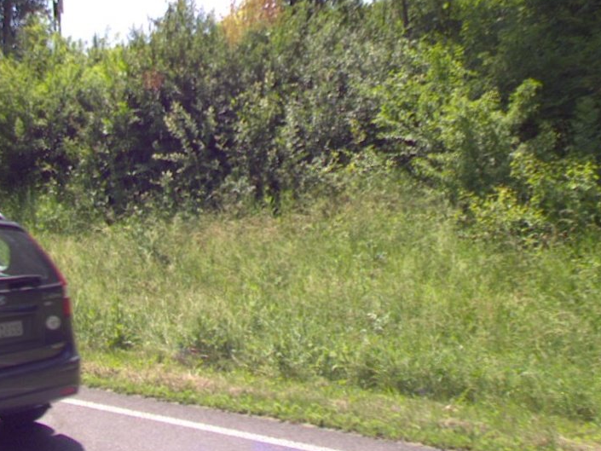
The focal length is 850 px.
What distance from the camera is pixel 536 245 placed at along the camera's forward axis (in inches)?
451

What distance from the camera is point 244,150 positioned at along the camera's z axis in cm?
1593

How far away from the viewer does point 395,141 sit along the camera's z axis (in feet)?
53.6

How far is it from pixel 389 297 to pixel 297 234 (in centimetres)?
290

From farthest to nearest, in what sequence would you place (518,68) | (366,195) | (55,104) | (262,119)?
(55,104), (262,119), (518,68), (366,195)

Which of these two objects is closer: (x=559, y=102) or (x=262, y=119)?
(x=559, y=102)

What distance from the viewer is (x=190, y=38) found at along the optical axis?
17601 mm

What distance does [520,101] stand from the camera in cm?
1332

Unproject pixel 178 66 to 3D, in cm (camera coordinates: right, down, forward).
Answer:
(-260, -330, 1785)

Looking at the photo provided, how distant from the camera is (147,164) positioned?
16.0 meters

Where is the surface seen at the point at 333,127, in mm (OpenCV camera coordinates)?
(566, -1771, 16083)

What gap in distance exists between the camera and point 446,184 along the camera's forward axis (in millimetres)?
14928

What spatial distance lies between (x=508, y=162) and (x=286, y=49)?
7.00 meters

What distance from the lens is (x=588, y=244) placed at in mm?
10280

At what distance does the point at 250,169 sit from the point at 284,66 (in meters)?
3.55

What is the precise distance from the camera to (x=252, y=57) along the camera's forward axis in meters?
16.5

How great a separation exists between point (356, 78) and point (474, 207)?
6.80 m

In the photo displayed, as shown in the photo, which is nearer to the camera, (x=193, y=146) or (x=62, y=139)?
(x=193, y=146)

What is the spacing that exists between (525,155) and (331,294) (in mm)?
3903

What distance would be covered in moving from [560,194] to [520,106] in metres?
1.90

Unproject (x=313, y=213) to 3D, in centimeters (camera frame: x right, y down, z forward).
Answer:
(15, -17, 1265)

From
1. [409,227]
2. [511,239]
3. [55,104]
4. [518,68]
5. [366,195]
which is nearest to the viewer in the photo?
[511,239]

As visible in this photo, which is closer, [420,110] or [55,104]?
[420,110]
